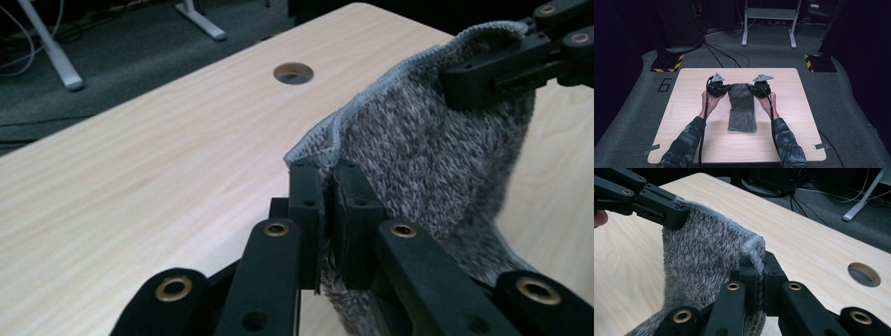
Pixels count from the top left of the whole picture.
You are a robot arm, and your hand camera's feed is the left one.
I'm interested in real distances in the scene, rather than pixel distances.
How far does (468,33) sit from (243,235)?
18.8cm

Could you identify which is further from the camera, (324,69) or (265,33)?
(265,33)

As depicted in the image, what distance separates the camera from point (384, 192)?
0.144 m

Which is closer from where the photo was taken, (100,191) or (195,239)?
(195,239)

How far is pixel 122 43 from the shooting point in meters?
1.654

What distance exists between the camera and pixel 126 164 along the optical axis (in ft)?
0.897

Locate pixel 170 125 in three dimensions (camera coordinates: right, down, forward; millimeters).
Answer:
(-129, -44, 309)

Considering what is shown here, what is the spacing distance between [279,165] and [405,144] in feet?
0.490

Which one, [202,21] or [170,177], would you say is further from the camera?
[202,21]

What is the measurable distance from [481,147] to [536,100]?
289 millimetres

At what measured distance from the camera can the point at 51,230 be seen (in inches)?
9.03

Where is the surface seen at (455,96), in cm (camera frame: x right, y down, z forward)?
(7.0, -3.2, 13.5)

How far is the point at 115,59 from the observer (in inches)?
61.22

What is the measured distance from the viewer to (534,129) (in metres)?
0.325

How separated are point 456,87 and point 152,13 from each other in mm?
2253

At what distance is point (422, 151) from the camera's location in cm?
15.2

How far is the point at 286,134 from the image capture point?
30.6 centimetres

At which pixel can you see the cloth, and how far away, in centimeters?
[420,161], 15.3 centimeters
